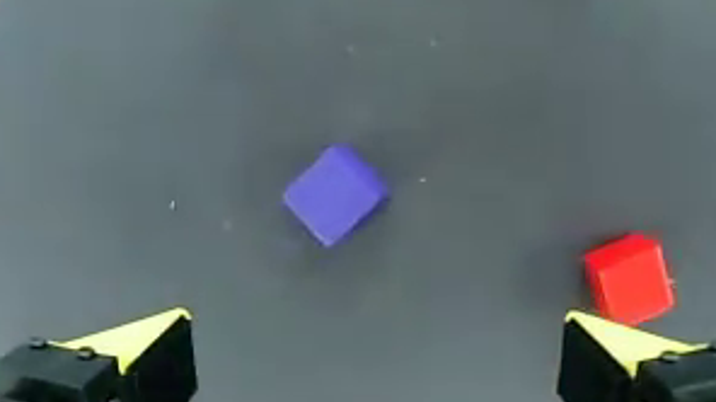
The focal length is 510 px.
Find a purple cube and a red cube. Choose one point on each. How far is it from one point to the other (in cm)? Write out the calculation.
Purple cube: pixel (339, 190), depth ≈ 20.6 cm
Red cube: pixel (630, 282), depth ≈ 18.8 cm
Gap across the image ≈ 12.7 cm
Depth gap = 20.6 - 18.8 = 1.8 cm
Total distance = √(gap across the image² + depth gap²) = √(12.7² + 1.8²) = 12.8 cm
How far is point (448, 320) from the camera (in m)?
0.23
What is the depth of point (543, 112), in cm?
22.3
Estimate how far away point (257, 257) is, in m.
0.24
